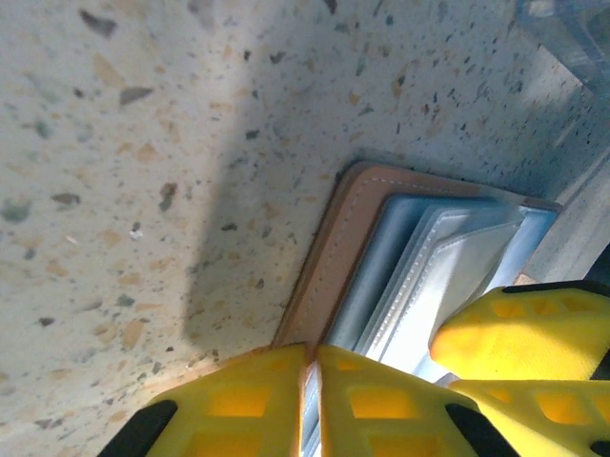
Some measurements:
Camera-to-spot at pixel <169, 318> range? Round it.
Roughly 6 cm from the viewpoint.

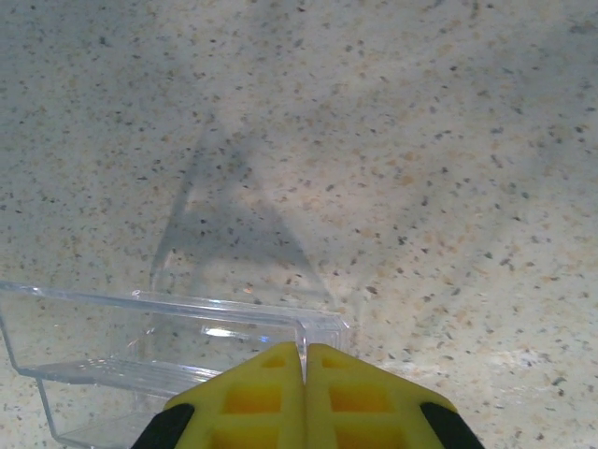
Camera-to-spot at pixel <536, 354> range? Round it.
Roughly 13 cm from the viewpoint.

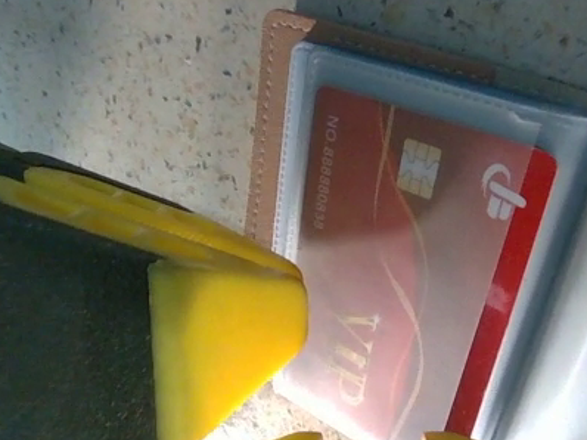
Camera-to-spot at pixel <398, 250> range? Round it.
Roughly 12 cm from the viewpoint.

